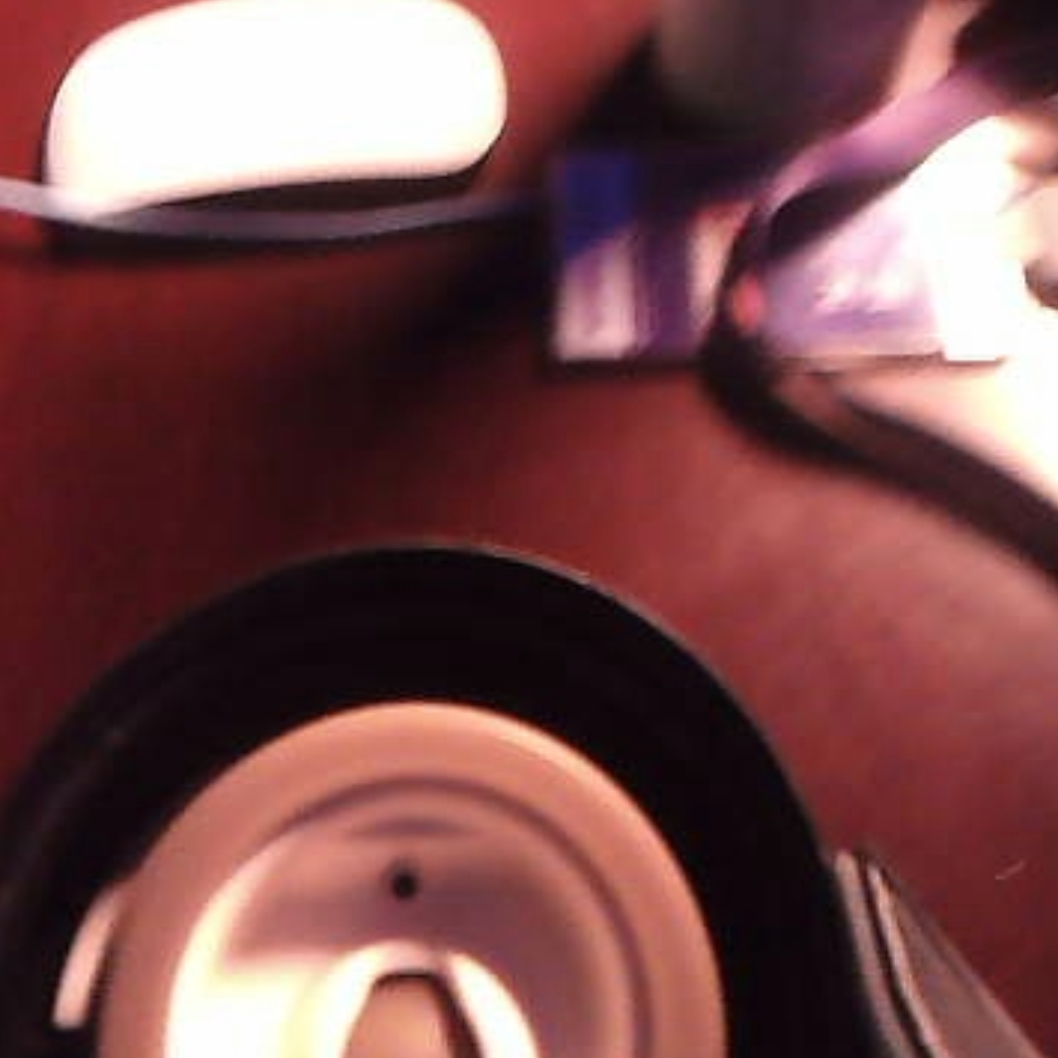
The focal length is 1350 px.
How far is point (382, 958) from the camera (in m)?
0.090
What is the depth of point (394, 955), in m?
0.091
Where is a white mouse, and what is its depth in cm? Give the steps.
Position in the image: (263, 87)
Edge pixels: (51, 116), (501, 66)
Apparent size = √((501 − 51)² + (116 − 66)²) = 453 px
Actual size ≈ 11.6 cm
Distance = focal length × actual size ÷ apparent size = 1350 × 11.6 ÷ 453 = 34.6 cm
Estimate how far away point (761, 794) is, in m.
0.093
